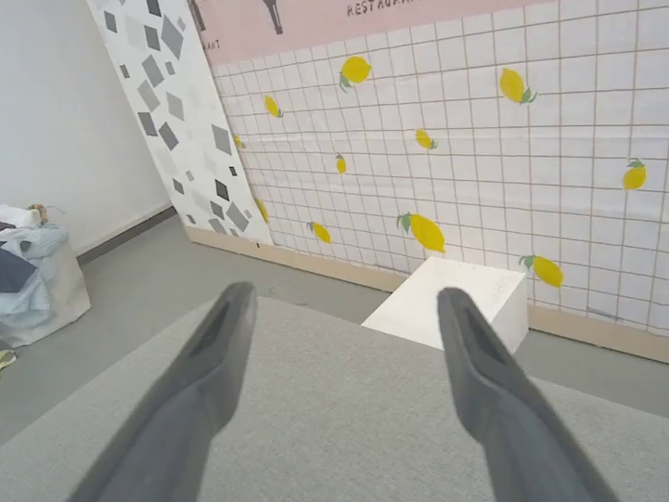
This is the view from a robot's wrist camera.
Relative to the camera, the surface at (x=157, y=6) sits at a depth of 122.6 cm.
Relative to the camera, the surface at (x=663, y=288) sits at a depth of 74.6 cm.
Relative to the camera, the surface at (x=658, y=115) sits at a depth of 63.7 cm.
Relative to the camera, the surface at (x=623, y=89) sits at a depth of 65.0 cm.
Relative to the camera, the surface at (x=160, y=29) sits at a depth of 126.7 cm.
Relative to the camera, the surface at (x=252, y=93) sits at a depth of 115.9 cm.
